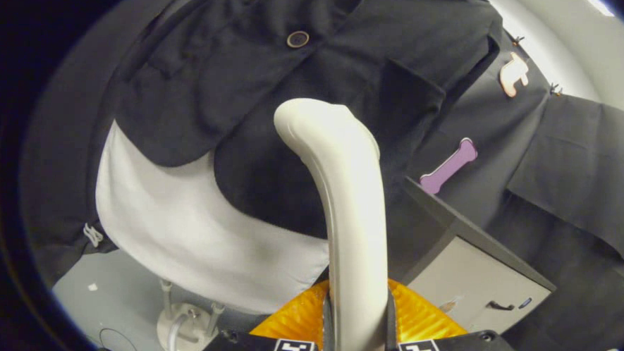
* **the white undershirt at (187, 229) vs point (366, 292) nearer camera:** point (366, 292)
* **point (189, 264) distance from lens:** 0.234 m
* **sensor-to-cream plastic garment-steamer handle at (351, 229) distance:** 0.112 m
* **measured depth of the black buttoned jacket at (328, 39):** 0.184 m
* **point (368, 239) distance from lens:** 0.109 m
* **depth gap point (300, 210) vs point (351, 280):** 0.122 m
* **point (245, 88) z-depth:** 0.191 m
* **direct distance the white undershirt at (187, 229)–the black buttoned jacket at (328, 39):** 0.260 m
